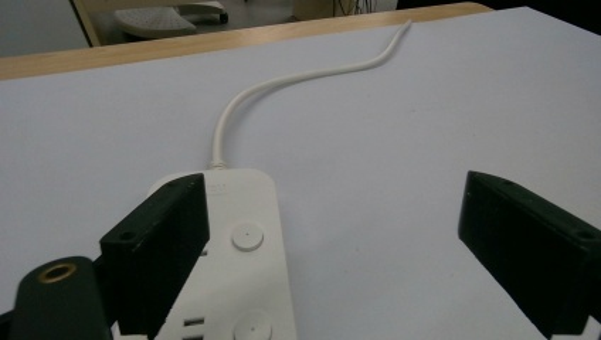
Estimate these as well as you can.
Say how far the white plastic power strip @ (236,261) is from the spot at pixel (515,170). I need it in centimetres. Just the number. 22.6
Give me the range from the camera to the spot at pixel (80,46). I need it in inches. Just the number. 44.5
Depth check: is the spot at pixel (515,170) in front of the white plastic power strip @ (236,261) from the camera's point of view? nope
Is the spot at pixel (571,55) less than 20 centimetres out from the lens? nope
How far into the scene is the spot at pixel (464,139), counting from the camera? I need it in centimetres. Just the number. 26.2
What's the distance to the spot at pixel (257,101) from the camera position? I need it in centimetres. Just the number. 27.7
